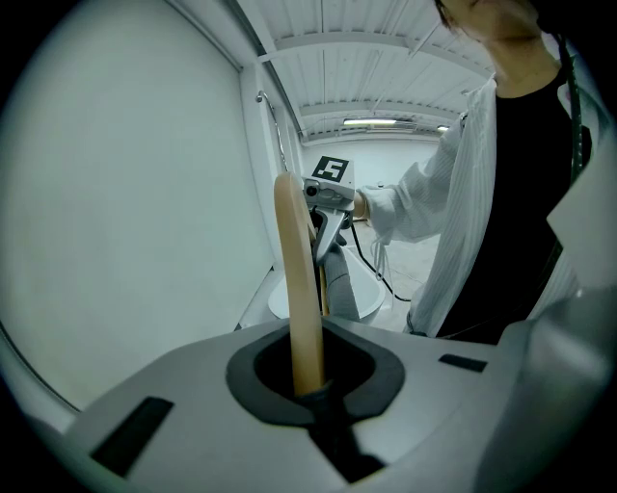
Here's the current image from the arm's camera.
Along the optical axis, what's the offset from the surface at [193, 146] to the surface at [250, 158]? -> roughly 62.6cm
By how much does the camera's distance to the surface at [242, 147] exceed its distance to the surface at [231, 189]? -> roughly 14.3cm
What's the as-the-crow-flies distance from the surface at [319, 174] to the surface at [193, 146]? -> roughly 81.9cm
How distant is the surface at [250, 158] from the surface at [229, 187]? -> roughly 50.5cm
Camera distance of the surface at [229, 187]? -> roughly 90.3cm
